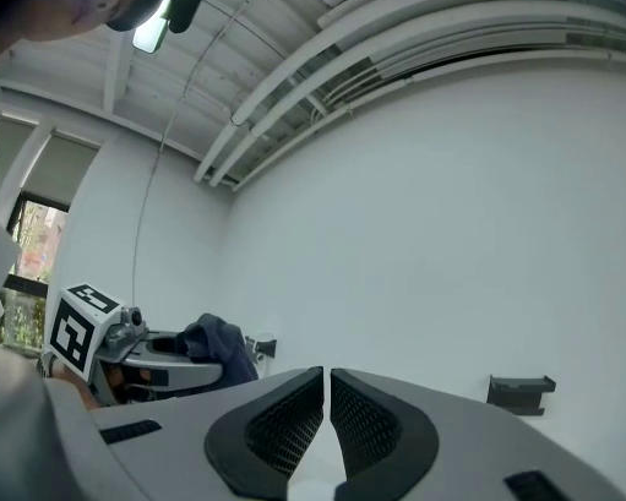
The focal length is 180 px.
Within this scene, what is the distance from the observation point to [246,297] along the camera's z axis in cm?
122.2

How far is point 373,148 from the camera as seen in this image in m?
0.882

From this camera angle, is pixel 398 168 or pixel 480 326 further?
pixel 398 168

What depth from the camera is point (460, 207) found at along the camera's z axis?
0.524m

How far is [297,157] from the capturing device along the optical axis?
136.7 cm

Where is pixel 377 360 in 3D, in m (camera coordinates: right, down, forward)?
(0.220, 0.375, 0.536)

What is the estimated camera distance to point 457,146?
1.919 feet

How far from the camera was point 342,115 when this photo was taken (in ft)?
3.815

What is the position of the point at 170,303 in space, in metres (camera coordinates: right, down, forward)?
(-1.266, 0.424, 1.381)

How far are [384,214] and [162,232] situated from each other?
180.4 centimetres

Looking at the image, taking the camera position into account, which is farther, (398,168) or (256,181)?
(256,181)

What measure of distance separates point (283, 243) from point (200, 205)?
123.9cm

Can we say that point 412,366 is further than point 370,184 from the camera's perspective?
No

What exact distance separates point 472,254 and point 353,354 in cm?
53.8

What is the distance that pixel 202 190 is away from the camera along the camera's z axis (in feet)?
5.885

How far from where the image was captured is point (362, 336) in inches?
24.02

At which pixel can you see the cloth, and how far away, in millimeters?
[217, 344], 157 millimeters

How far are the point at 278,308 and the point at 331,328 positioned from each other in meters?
0.368
